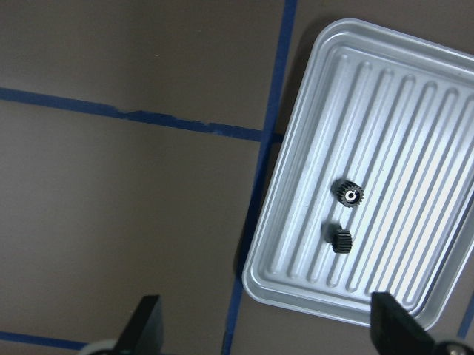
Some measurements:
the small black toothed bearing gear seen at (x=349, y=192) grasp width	0.02 m
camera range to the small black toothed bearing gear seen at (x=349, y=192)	0.30 m
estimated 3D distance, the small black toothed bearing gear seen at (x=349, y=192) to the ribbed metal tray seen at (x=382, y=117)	0.07 m
